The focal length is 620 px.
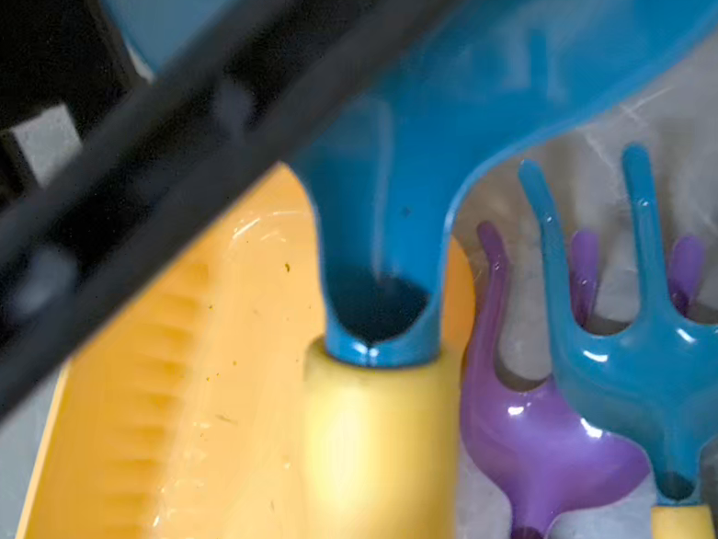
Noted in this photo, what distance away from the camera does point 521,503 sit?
222 mm

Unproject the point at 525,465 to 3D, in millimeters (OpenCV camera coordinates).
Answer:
(62, 68, 226)

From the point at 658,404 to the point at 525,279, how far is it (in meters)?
0.066

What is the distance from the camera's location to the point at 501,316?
0.246 metres

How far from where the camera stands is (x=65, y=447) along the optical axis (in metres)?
0.263

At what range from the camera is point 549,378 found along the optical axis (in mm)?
230

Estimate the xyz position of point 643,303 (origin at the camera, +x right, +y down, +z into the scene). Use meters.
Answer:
(0.099, 0.012, 0.217)

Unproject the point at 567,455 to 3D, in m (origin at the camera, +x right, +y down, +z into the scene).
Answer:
(0.076, 0.063, 0.220)

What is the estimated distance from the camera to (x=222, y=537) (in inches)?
11.07

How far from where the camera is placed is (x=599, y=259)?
0.767 ft

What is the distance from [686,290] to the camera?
21.7 centimetres

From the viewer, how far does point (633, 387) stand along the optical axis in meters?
0.208

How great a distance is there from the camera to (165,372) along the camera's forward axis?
0.298m

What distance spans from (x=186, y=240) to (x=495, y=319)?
0.211 m

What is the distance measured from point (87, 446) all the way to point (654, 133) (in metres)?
0.262
